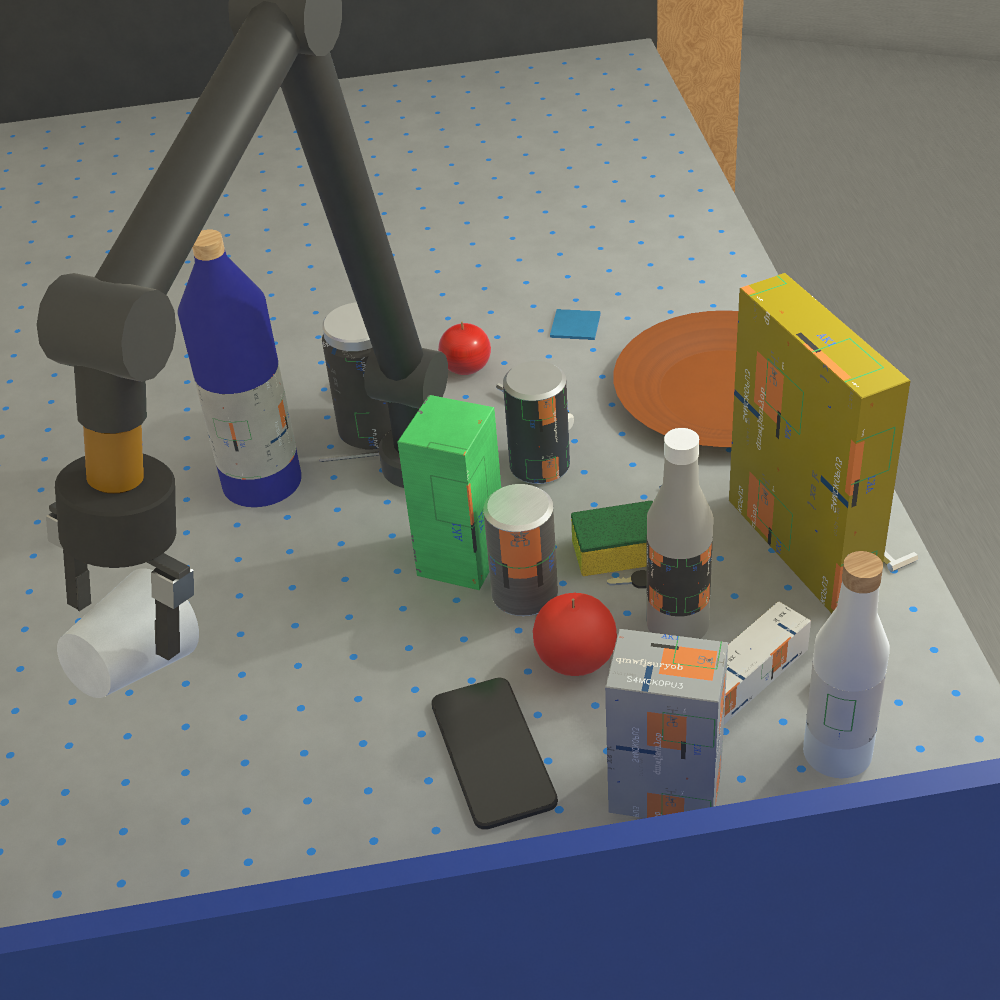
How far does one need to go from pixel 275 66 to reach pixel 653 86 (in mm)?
1242

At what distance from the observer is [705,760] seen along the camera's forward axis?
1.20 meters

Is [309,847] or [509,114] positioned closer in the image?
[309,847]

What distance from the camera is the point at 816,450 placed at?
1.35m

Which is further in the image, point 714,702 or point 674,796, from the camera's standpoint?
point 674,796

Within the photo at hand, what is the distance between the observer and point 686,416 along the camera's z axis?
5.456 feet

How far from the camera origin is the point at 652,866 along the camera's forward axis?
1.02m

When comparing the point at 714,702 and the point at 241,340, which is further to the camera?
the point at 241,340

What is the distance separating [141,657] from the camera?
44.59 inches

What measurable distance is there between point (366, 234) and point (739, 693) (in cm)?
53.5

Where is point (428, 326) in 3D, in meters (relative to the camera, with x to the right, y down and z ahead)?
(-0.088, -0.214, 1.832)

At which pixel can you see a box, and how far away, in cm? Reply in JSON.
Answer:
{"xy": [450, 488], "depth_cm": 140.4}

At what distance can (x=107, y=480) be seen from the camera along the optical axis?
3.445ft

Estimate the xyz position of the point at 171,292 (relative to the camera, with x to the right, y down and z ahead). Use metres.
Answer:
(-0.426, -0.269, 1.926)

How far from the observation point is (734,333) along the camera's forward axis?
175.9cm

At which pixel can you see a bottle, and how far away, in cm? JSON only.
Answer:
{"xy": [848, 675], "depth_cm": 120.0}

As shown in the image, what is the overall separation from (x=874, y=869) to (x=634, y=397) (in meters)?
0.73

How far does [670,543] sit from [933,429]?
5.041 ft

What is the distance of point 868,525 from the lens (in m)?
1.36
